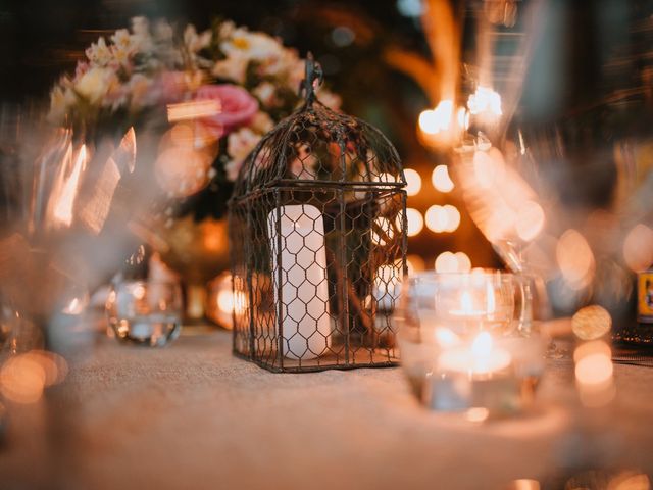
Input: What is the distance between the wire birdcage at (318, 241) and the small glass candle holder at (468, 342), measured point to point? A rough figure will do.
Output: 254 mm
Input: Determine the physical width of the small glass candle holder at (468, 342). A rough figure will do.
Output: 109 mm
Input: How much length does the wire birdcage have? A rough figure will do.
Output: 310 mm
Input: Judging by the image, how wide do you think the wire birdcage is? A rough figure will do.
Output: 172 mm
Input: Judging by the image, how wide do you think the white pillar candle at (300, 280) is? A rough figure will do.
Output: 49 mm
Input: With the gripper opened to 40 mm, will the clear glass bowl at (145, 311) fit between the fingers? Answer yes or no.
Output: no
Input: Where along the depth axis is the wire birdcage, counting from the camera? A rough figure will do.
Output: 905 mm
